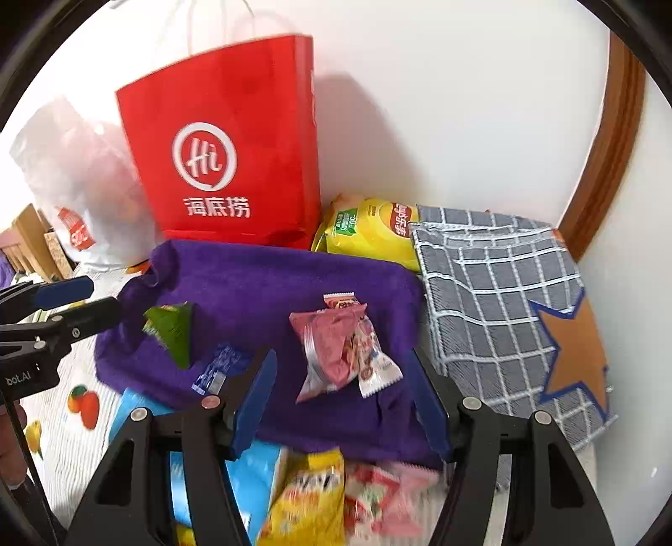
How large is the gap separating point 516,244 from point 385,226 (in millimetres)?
186

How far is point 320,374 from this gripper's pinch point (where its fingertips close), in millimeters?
85

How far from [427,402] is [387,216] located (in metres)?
0.281

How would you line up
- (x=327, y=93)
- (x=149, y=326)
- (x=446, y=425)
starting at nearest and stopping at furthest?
(x=446, y=425)
(x=149, y=326)
(x=327, y=93)

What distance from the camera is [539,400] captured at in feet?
0.643

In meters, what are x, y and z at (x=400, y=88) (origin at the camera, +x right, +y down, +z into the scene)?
(0.076, -0.253, 0.256)

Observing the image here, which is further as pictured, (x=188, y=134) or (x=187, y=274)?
(x=187, y=274)

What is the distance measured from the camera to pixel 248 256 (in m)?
0.309

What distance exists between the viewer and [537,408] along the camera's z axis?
0.190 m

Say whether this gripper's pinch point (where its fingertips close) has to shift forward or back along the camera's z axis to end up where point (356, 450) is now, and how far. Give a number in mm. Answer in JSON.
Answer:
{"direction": "forward", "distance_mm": 37}

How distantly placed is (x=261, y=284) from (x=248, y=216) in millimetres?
85

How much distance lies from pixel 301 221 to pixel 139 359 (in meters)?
0.256

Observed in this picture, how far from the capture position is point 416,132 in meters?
0.300

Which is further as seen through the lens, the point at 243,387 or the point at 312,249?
the point at 312,249

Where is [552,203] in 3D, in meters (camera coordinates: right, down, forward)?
(0.388, -0.149, 0.339)

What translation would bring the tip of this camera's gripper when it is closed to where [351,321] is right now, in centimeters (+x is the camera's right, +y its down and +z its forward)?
(0.7, -0.5, 9.9)

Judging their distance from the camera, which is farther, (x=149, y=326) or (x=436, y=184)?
(x=436, y=184)

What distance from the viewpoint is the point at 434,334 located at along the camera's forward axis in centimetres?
23.1

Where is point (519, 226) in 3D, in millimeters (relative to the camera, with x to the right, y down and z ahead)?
(258, -86, 305)

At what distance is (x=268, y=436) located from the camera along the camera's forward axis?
165mm

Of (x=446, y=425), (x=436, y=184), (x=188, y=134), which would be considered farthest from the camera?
(x=436, y=184)

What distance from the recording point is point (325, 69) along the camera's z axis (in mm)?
242

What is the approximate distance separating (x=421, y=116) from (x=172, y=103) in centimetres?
30.3

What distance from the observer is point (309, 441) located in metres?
0.171

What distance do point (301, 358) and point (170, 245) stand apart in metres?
0.249

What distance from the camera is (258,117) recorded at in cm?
18.8

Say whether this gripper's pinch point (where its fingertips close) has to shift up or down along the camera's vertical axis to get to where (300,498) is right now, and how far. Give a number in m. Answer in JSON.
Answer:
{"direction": "down", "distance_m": 0.101}
